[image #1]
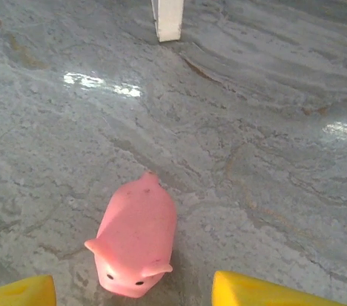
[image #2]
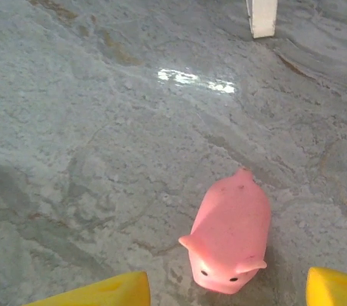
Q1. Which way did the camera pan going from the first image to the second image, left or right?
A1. Left.

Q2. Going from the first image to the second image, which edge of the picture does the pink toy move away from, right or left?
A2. Left.

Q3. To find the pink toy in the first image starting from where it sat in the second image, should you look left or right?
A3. Left.

